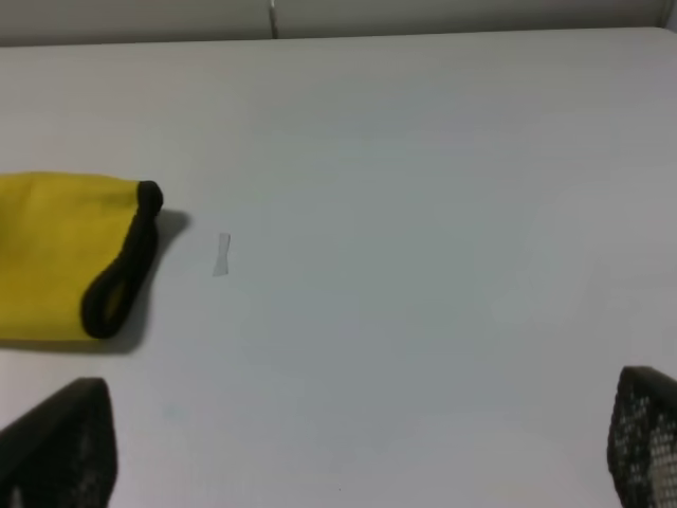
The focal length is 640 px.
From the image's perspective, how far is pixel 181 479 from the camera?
1.146 ft

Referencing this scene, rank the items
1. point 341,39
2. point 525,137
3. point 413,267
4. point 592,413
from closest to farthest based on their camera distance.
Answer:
point 592,413
point 413,267
point 525,137
point 341,39

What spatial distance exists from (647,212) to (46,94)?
520 millimetres

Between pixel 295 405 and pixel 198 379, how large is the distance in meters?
0.062

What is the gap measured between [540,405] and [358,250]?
15.8 centimetres

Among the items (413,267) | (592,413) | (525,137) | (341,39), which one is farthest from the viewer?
(341,39)

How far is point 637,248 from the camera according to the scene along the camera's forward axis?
1.473ft

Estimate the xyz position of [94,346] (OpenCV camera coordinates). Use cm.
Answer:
(-15.4, 5.8, 40.7)

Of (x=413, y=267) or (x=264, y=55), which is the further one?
(x=264, y=55)

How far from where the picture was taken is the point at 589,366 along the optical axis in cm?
38.7

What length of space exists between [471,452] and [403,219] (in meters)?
0.180

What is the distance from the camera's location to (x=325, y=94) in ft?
1.892

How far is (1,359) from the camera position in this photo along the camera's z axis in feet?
1.325

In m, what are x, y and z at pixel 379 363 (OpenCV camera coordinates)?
(0.023, 0.066, 0.392)

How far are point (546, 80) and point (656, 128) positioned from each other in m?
0.103

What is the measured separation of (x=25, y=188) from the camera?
0.483 meters

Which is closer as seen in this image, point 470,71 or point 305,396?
point 305,396

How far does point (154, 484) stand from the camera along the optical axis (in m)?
0.348

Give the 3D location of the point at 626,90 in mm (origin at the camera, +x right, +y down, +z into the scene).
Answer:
(250, -143, 568)

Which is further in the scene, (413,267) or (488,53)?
(488,53)

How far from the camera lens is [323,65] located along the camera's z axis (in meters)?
0.610

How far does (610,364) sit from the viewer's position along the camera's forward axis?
0.388m

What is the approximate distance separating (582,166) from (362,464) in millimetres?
296
